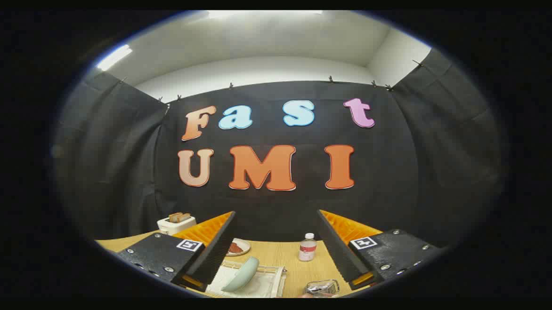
1. Find the pale wooden table. Give the pixel, then the depth in mm. If something is missing from the image, reply "n/a".
(277, 255), 549 mm
2. Estimate depth: the pinkish label. [mm]
If something is missing from the image, reply "n/a".
~425 mm
3. Is point (254, 125) located more distant from the camera compared to point (307, 211)? Answer yes or no.
Yes
4. From the camera's point of view, is point (350, 80) or point (309, 202) farther away?
Point (350, 80)
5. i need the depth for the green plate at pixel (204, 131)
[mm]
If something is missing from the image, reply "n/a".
n/a
